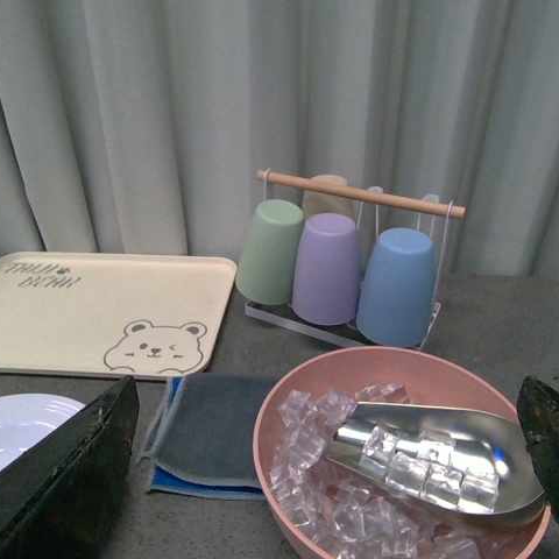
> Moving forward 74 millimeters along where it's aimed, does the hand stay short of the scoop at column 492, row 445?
Yes.
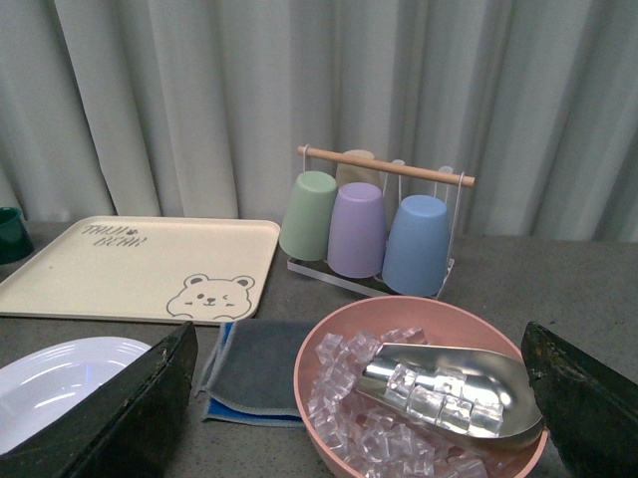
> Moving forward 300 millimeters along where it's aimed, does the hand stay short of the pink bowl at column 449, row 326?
No.
